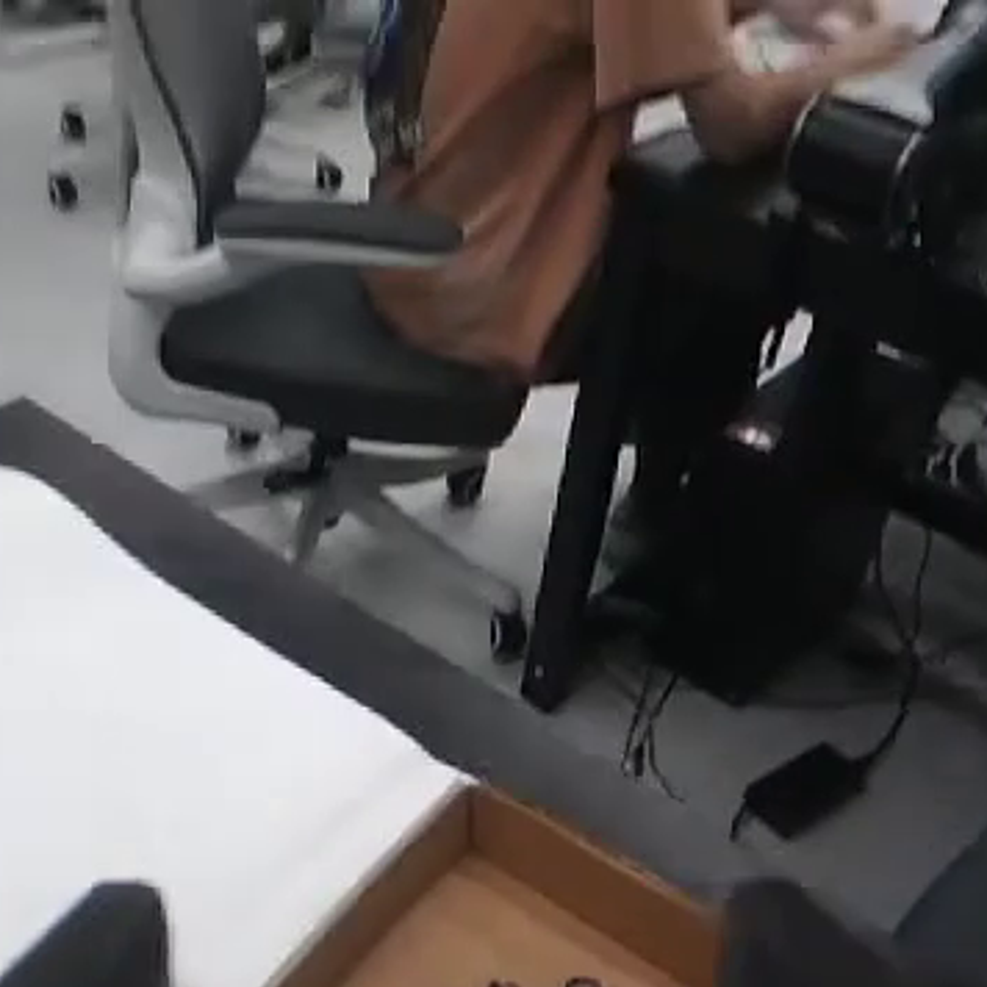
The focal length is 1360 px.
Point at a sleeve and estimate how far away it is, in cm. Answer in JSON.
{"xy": [658, 48], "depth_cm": 129.0}
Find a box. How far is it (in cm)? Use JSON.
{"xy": [492, 894], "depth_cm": 63.3}
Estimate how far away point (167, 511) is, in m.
0.84
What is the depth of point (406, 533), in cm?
188.9
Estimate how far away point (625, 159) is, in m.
1.39
